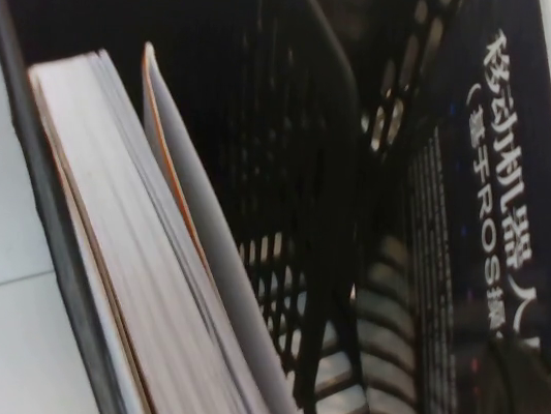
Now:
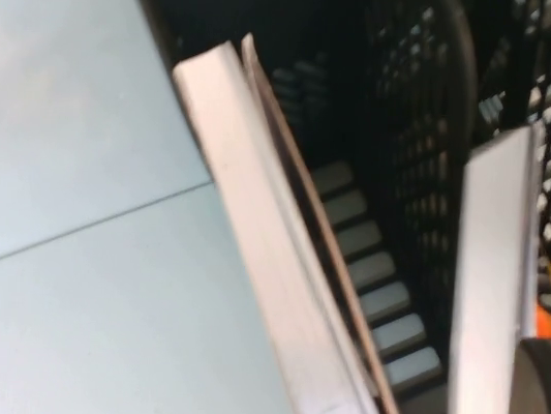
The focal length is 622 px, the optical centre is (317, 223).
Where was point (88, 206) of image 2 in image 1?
out of view
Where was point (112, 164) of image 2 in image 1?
out of view
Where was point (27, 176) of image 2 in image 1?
out of view
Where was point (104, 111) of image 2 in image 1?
out of view
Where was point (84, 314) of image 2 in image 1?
out of view
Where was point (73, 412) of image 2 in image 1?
out of view
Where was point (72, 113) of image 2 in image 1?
out of view
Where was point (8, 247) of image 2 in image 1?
out of view
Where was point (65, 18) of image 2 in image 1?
out of view
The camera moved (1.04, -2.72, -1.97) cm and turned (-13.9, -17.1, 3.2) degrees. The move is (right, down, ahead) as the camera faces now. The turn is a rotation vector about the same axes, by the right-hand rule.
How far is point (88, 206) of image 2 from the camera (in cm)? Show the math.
Same point in image 1: out of view, so can't triangulate
Depth by eye: about 47.3 cm
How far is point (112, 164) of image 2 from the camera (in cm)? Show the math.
Same point in image 1: out of view, so can't triangulate
Depth by eye: about 48.6 cm
